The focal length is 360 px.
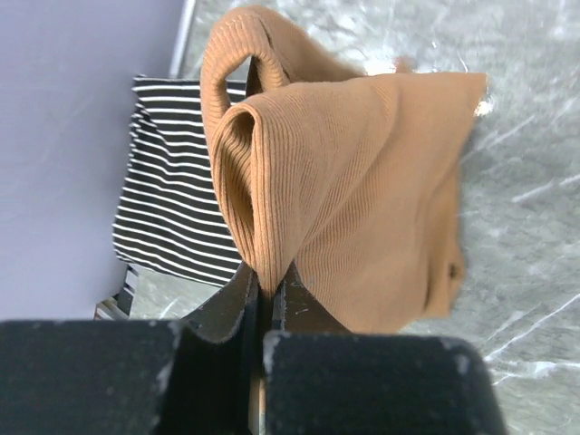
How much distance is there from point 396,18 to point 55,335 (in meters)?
0.292

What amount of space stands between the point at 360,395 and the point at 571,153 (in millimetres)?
274

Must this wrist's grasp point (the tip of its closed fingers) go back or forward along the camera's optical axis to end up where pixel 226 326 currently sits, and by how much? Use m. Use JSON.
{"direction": "back", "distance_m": 0.074}

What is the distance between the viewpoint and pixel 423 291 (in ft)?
0.877

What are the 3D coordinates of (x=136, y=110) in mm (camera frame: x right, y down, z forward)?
(-153, -110, 353)

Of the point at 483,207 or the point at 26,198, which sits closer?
the point at 483,207

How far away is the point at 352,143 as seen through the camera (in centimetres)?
15.4

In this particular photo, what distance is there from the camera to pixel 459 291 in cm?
27.9

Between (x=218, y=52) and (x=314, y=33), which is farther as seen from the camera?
(x=314, y=33)

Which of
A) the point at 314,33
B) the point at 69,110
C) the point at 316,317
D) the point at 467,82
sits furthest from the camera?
the point at 69,110

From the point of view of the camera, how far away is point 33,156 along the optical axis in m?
0.318

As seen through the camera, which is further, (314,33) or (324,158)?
(314,33)

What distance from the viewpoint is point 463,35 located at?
0.791 ft

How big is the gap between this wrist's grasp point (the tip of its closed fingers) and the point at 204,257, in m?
0.201

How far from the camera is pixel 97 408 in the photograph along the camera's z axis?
0.096ft

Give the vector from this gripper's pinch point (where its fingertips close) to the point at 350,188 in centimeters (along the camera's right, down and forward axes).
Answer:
(3.4, -3.2, 1.6)

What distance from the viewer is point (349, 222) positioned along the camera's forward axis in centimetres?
17.5

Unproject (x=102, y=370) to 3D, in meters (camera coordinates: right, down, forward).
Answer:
(-0.016, 0.013, 0.031)

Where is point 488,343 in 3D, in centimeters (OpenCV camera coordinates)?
(15.8, 9.8, 27.8)

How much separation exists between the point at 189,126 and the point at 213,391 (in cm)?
28.6

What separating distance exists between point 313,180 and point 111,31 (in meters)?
0.296

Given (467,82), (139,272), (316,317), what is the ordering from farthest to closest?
(139,272), (467,82), (316,317)

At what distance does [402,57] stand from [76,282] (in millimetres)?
442

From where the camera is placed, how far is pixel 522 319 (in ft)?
0.864

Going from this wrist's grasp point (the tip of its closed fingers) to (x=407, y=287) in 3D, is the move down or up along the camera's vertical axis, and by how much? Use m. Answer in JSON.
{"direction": "down", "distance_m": 0.030}

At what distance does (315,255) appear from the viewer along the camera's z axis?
0.160 metres

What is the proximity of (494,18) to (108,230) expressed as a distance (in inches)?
17.41
